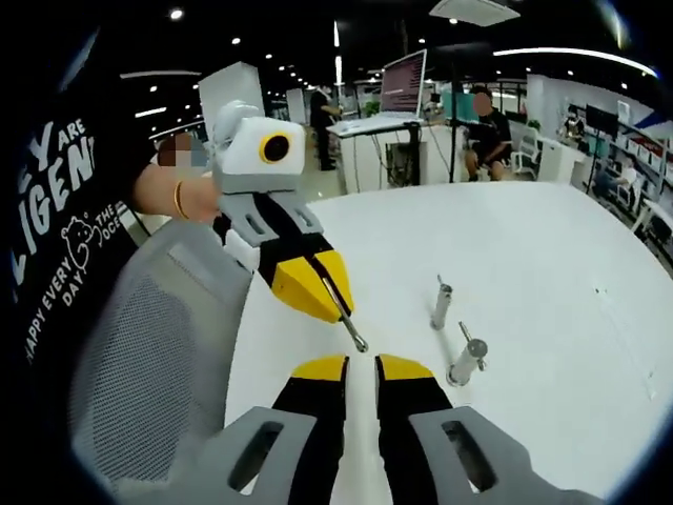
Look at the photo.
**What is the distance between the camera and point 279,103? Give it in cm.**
401.7 cm

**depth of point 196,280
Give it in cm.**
29.0 cm

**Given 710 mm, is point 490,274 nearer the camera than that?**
Yes

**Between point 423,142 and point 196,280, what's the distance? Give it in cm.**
207.5 cm

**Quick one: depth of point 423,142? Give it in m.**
1.792 m

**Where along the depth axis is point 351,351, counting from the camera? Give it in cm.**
23.3 cm

